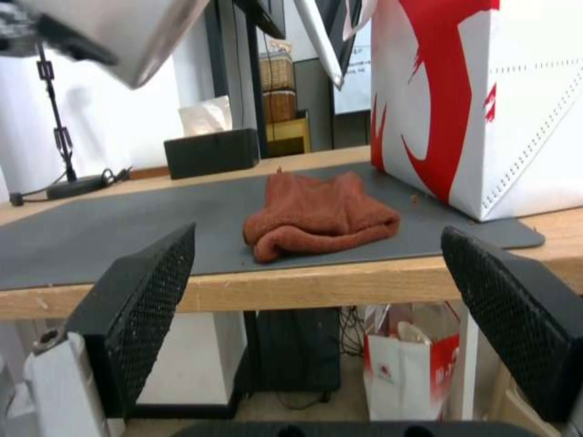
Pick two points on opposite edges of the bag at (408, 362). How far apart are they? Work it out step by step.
Real size ≈ 25.4 cm
Endpoints: (364, 362), (455, 362)
Size in the image = 455 − 364 = 91 px
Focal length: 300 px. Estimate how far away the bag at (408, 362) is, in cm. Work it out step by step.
Distance = focal length × real size ÷ size in the image = 300 × 25.4 ÷ 91 = 83.7 cm
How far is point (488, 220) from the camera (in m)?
0.256
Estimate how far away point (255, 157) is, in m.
0.798
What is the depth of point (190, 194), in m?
0.555
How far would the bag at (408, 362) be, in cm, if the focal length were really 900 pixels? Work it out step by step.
Distance = focal length × real size ÷ size in the image = 900 × 25.4 ÷ 91 = 251.2 cm
